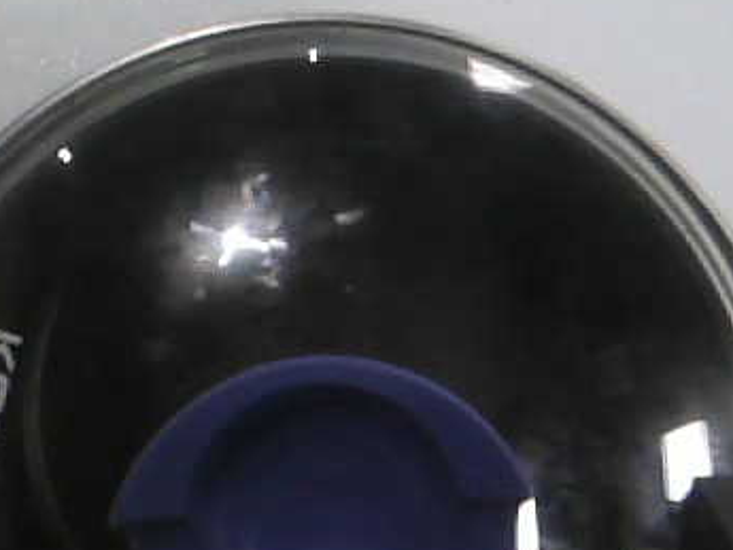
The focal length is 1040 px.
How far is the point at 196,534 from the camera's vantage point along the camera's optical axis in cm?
13.7

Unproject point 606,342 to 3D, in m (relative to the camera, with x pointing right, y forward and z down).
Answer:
(0.041, 0.180, 0.012)

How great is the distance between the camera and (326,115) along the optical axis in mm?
178

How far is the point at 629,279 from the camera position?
0.597 ft

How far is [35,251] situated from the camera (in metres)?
0.176

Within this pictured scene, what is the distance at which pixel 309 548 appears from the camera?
141 mm

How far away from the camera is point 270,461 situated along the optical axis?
140 mm

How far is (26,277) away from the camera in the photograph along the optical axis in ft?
0.577

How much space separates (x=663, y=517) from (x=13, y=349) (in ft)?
0.374

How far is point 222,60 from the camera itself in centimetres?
17.9

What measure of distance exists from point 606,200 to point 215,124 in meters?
0.069

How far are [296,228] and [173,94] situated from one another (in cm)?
3.1

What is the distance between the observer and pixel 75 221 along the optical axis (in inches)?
6.92

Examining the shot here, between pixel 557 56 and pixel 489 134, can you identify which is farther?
pixel 557 56

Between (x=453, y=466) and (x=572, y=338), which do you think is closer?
(x=453, y=466)

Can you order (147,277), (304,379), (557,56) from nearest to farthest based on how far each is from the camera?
(304,379), (147,277), (557,56)

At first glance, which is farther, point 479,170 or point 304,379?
point 479,170

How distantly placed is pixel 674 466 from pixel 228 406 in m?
0.085

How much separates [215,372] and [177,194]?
3.1 centimetres

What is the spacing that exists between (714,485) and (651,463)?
0.243 ft

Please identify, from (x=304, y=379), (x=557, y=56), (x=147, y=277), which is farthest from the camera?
(x=557, y=56)

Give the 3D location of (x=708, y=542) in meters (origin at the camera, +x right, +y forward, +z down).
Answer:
(0.034, 0.104, 0.027)

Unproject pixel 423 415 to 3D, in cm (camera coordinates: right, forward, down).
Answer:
(0.8, 13.7, 1.8)
